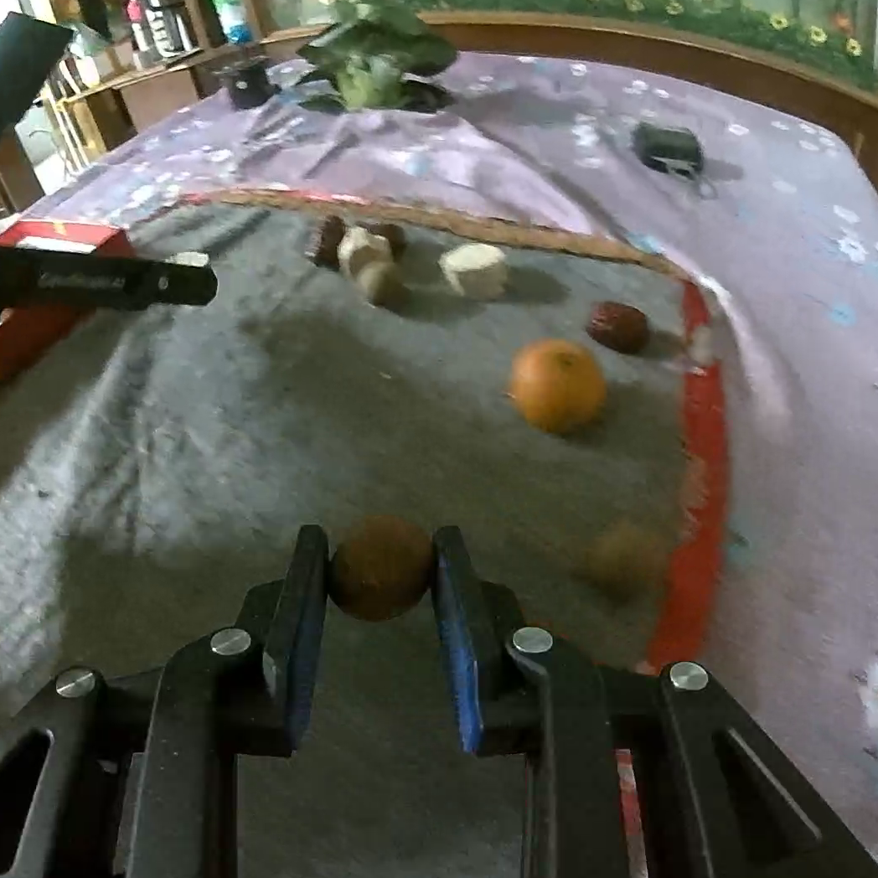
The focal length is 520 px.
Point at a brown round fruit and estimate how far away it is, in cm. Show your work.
Pixel: (380, 570)
Opposite edges: (357, 617), (406, 521)
Span in pixels = √((406 − 357)² + (617 − 521)²) = 108 px
Real span ≈ 2.4 cm
Distance from the camera = focal length × real span / span in pixels = 520 × 2.4 / 108 = 11.6 cm
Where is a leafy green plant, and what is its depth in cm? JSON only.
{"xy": [375, 60], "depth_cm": 37.9}
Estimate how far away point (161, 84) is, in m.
1.388
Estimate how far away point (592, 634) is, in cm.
13.0
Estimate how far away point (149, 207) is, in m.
0.401
